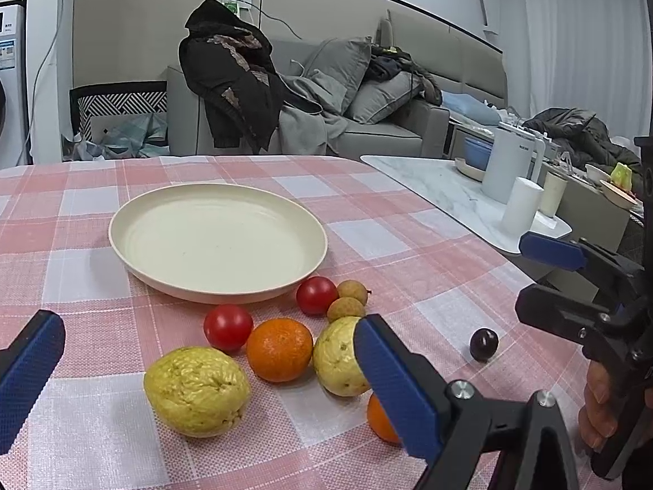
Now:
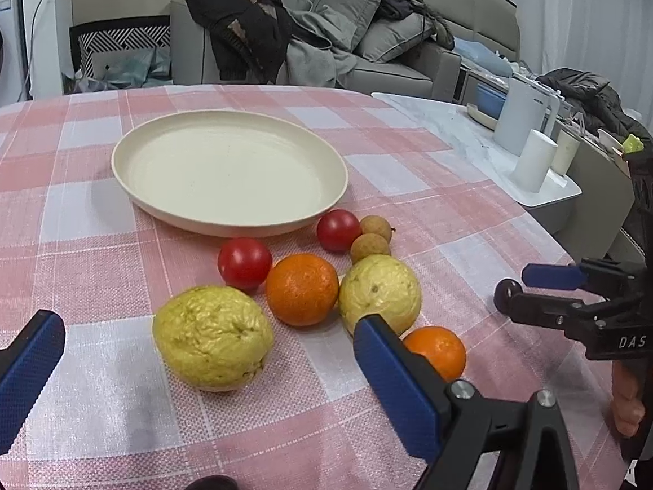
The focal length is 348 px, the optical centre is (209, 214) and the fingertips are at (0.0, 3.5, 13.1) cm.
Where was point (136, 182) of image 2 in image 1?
[131, 253]
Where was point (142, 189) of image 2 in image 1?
[137, 259]
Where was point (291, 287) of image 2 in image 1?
[268, 348]
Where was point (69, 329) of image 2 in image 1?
[69, 381]
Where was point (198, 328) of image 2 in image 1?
[183, 381]
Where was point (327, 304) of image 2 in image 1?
[301, 362]
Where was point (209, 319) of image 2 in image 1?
[192, 374]
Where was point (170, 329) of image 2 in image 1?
[159, 382]
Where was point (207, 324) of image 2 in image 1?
[190, 378]
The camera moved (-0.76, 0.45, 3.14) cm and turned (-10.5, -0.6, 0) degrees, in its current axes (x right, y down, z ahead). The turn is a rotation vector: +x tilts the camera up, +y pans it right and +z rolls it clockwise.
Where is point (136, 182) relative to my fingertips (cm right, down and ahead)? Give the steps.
Match in image 1: (131, 253)
Lens distortion: small
With the camera's turn undone = (131, 253) rotated by (10.5, 0.6, 0) degrees = (135, 189)
Disparity in y = 189 - 182 = 7 px, too small to triangulate
Depth by eye ≈ 35.4 cm
Right of the camera = (x - centre x) * depth / focal length = (136 - 209) * 35.4 / 348 = -7.4 cm
Down from the camera = (y - centre y) * depth / focal length = (182 - 214) * 35.4 / 348 = -3.3 cm
Offset = (right, down, depth) - fingertips = (-7.4, -3.3, 35.4) - (0.0, 3.5, 13.1) = (-7.4, -6.8, 22.3) cm
Would closing now pinch that exact spot? no
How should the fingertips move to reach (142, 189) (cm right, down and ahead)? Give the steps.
Match in image 1: (137, 259)
Lens distortion: small
With the camera's turn undone = (137, 259) rotated by (10.5, 0.6, 0) degrees = (141, 195)
Disparity in y = 195 - 189 = 6 px, too small to triangulate
Depth by eye ≈ 34.9 cm
Right of the camera = (x - centre x) * depth / focal length = (142 - 209) * 34.9 / 348 = -6.7 cm
Down from the camera = (y - centre y) * depth / focal length = (189 - 214) * 34.9 / 348 = -2.5 cm
Offset = (right, down, depth) - fingertips = (-6.7, -2.5, 34.9) - (0.0, 3.5, 13.1) = (-6.7, -6.0, 21.8) cm
Would closing now pinch that exact spot? no
